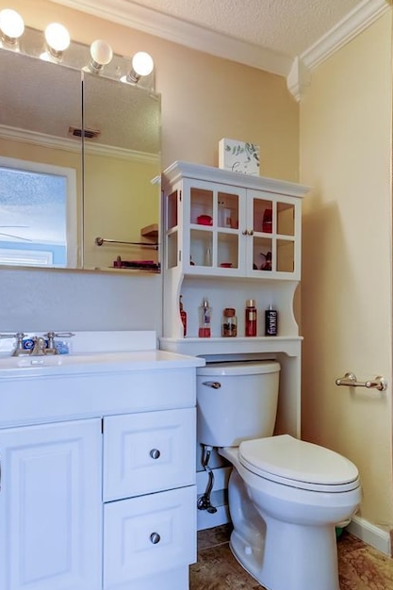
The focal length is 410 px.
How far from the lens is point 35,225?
162 cm

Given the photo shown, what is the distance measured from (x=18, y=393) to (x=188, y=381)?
51cm

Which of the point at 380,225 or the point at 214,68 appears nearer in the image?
the point at 380,225

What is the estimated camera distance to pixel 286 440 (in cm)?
162

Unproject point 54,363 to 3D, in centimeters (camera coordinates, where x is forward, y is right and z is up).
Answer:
(141, -48, -24)

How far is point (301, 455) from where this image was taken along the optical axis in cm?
145

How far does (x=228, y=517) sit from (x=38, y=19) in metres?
2.25

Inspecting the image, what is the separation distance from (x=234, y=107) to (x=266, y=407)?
144 centimetres

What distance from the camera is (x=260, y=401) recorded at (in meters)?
1.73

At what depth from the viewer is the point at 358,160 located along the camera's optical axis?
6.05 feet

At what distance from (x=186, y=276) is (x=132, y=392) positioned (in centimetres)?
64

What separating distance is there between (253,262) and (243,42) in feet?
3.44

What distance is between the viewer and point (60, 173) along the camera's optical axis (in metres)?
1.68

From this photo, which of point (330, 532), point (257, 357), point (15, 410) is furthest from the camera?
point (257, 357)

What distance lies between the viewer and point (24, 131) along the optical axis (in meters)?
1.64

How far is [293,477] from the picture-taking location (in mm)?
1280

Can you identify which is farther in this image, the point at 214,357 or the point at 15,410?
the point at 214,357

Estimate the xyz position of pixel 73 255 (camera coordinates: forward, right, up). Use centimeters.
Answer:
(167, -48, 15)

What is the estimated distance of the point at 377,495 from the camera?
64.5 inches

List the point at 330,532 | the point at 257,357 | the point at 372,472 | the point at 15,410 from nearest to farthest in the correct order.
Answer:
the point at 15,410
the point at 330,532
the point at 372,472
the point at 257,357

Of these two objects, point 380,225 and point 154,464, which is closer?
point 154,464

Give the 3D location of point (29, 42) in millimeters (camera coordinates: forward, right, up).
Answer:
(1680, -633, 954)

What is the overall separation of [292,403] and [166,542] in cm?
86
